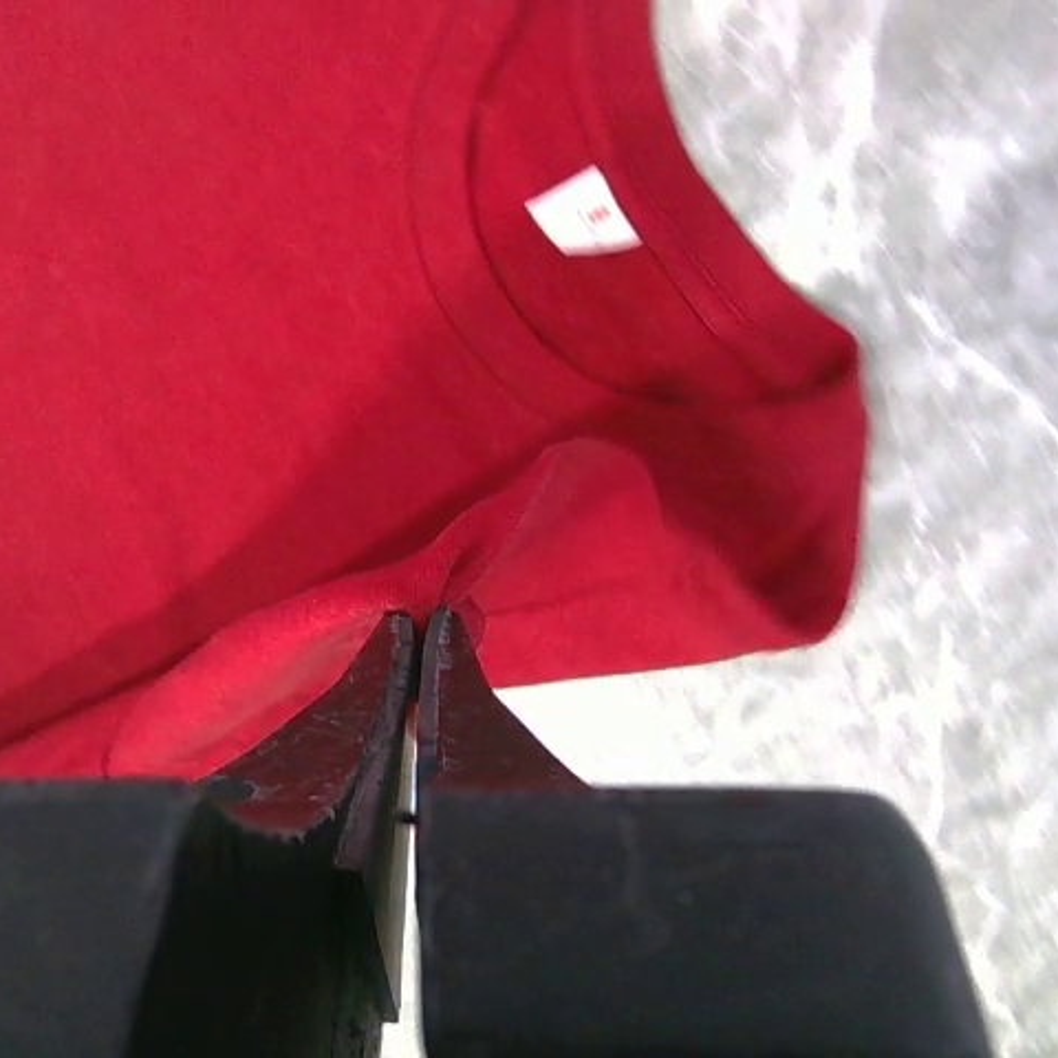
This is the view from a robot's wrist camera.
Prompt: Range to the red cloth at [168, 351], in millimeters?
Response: 318

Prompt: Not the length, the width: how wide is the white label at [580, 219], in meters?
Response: 0.023

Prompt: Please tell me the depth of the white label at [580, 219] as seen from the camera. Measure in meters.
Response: 0.277

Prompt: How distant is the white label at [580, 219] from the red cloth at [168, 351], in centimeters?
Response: 15.5

